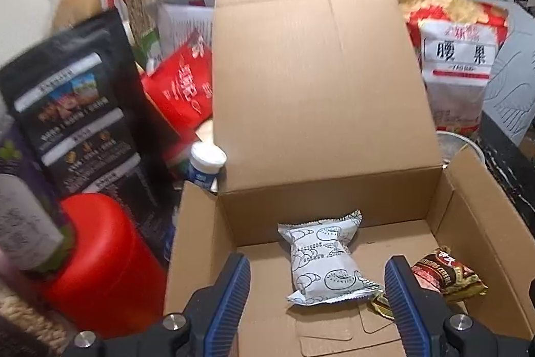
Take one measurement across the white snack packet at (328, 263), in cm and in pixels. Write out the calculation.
True size ≈ 8.2 cm
Opposite edges: (321, 220), (336, 302)
Apparent size = √((336 − 321)² + (302 − 220)²) = 83 px
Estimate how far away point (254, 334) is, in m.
0.27
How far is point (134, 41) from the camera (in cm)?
42.9
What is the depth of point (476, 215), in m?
0.26
